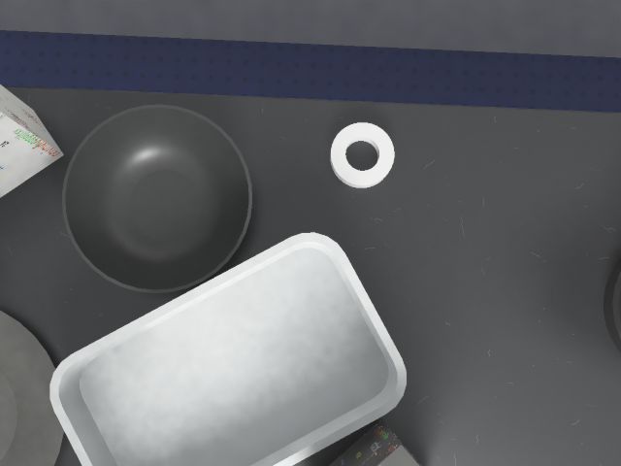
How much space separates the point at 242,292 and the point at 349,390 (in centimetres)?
13.6

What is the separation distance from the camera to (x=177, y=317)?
89.9 cm

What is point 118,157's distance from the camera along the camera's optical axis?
0.896 m

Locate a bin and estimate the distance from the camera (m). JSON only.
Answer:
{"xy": [236, 368], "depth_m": 0.896}

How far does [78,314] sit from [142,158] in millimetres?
158

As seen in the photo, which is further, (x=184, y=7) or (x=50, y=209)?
(x=184, y=7)

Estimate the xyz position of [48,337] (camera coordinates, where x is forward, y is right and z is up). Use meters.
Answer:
(0.899, -0.246, -0.098)

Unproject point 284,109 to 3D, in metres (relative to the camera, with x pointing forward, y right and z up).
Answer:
(0.920, -0.025, 0.119)

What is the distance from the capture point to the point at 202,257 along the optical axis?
2.909ft

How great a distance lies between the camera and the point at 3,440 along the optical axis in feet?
2.907

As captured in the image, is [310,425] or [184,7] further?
[184,7]

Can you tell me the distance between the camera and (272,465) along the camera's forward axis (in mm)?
815

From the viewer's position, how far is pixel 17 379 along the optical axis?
34.93 inches

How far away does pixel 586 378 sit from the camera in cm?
90.4

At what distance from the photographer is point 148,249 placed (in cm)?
90.1

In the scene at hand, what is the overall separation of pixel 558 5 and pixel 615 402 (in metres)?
0.803

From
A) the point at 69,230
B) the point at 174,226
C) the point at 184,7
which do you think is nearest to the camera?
the point at 69,230

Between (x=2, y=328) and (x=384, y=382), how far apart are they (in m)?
0.358

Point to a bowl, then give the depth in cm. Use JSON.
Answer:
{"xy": [156, 198], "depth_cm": 90.7}
